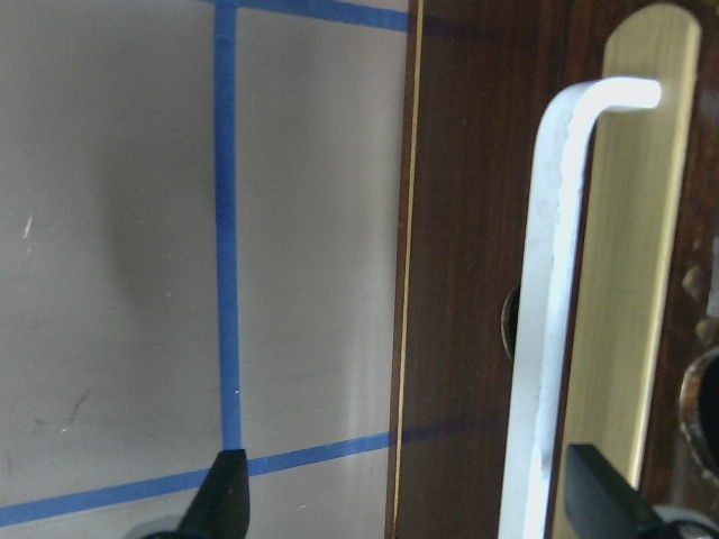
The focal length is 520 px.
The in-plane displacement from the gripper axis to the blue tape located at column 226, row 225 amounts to 8.1 cm left and 6.9 cm up.
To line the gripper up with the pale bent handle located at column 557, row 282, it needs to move 4.1 cm right.
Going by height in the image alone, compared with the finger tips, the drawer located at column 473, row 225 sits higher.
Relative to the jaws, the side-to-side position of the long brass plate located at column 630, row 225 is 6.4 cm right.
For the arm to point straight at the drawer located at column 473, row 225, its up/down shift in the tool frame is 7.0 cm up.
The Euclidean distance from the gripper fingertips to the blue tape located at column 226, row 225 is 15.0 cm.
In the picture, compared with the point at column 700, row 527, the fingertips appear higher.
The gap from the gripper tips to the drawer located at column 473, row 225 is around 11.3 cm.
